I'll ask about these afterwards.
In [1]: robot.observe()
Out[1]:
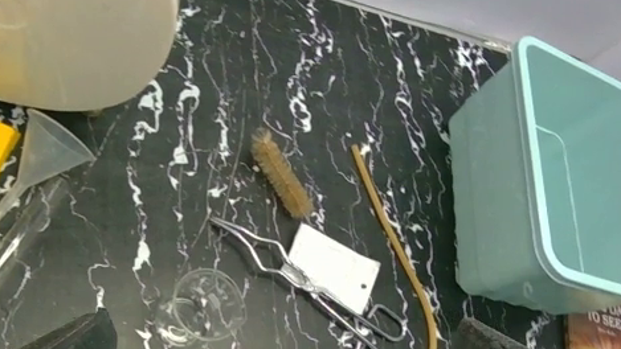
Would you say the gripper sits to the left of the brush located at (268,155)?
no

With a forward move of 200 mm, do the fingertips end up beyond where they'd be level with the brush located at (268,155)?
no

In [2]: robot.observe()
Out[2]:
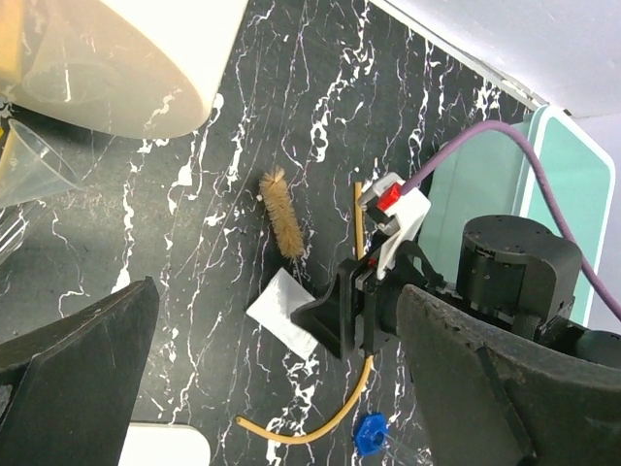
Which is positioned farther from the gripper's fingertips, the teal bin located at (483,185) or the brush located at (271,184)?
the teal bin

